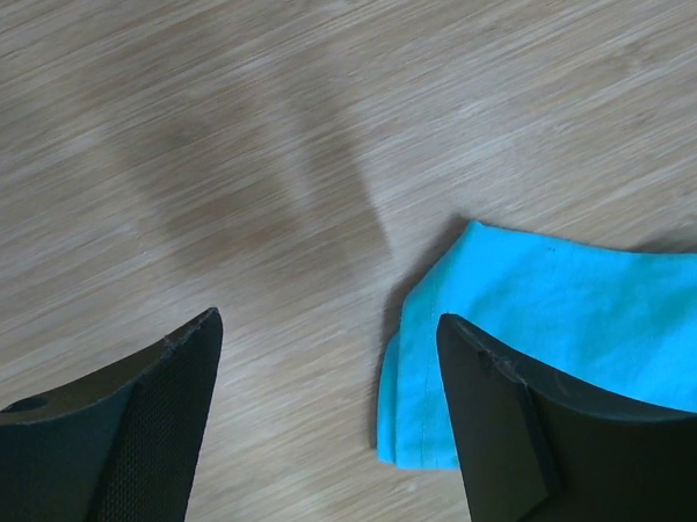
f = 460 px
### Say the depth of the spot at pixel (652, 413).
2.6 in

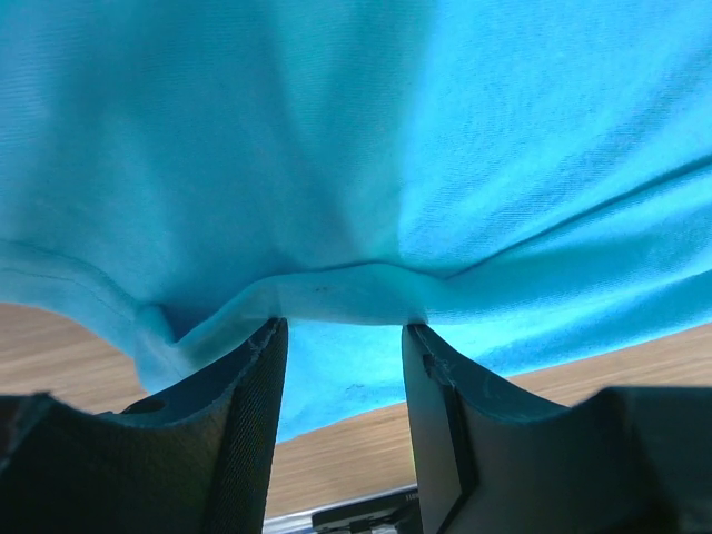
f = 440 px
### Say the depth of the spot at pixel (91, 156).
3.7 in

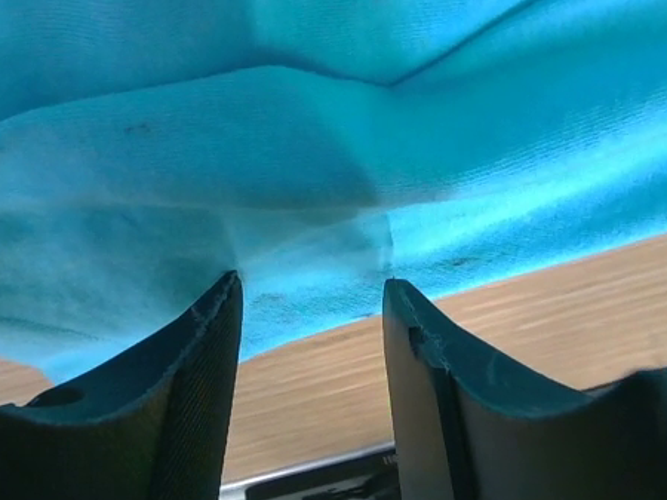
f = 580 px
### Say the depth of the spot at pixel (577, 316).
9.0 in

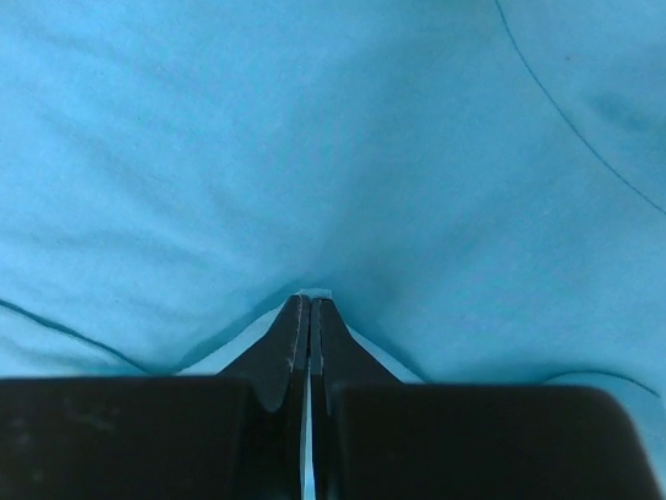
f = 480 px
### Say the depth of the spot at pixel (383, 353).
6.9 in

